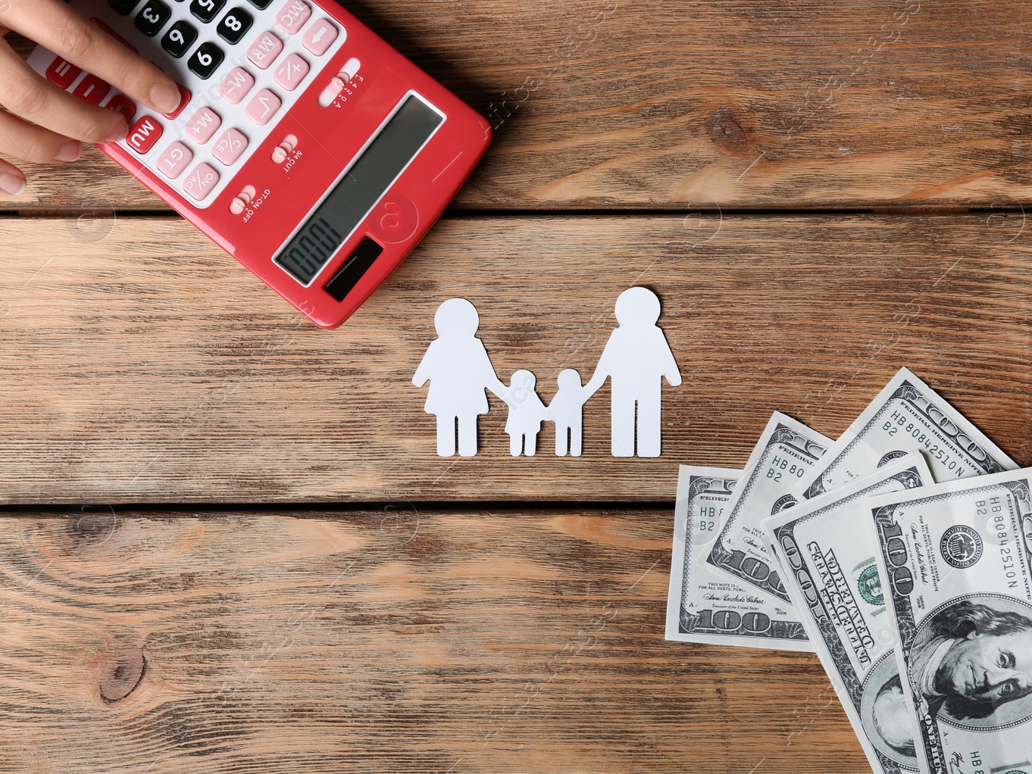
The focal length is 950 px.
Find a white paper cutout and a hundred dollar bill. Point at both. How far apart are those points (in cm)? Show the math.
White paper cutout: at (523, 402), depth ~ 37.8 cm
Hundred dollar bill: at (764, 499), depth ~ 38.2 cm
Offset in the image plane ~ 10.4 cm
Depth offset = 38.2 - 37.8 = 0.4 cm
Total distance = sqrt(offset in the image plane**2 + depth offset**2) = sqrt(10.4**2 + 0.4**2) = 10.4 cm
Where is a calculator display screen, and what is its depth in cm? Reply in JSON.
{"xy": [358, 190], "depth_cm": 35.3}
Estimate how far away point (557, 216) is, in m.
0.376
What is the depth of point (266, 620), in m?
0.381
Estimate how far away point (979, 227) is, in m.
0.376
